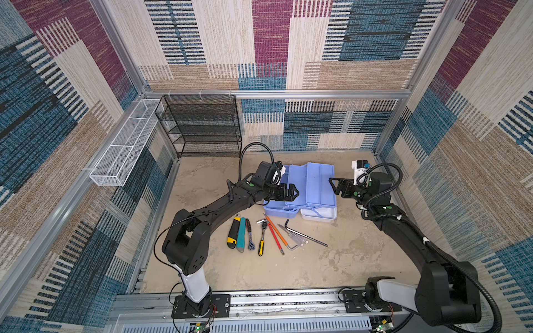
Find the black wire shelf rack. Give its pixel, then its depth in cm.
(198, 125), 112.4 cm
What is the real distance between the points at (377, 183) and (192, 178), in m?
0.890
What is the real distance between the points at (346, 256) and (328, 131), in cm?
65.5
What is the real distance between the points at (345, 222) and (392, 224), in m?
0.395
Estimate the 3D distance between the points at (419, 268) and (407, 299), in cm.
10.9
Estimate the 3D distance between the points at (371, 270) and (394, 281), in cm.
22.3
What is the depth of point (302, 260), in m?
0.860
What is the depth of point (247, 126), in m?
1.138
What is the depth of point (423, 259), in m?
0.464
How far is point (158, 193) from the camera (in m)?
1.081
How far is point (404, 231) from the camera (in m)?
0.534
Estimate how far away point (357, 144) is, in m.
1.246
